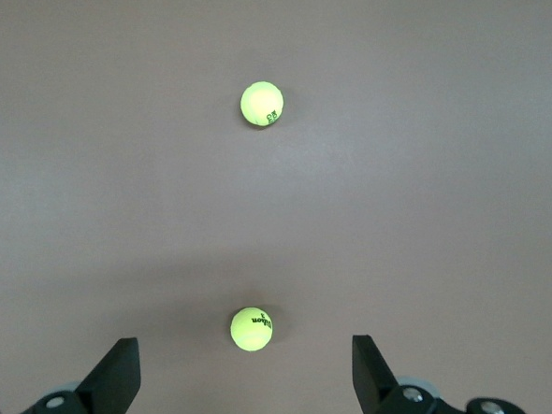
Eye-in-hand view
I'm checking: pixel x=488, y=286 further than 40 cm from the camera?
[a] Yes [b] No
a
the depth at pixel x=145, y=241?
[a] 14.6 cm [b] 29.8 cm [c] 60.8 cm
c
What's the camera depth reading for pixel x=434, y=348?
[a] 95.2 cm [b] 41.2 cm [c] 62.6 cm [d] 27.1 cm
c
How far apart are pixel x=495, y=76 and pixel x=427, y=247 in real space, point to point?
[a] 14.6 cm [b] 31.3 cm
b
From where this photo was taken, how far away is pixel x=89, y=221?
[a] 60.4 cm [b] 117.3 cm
a
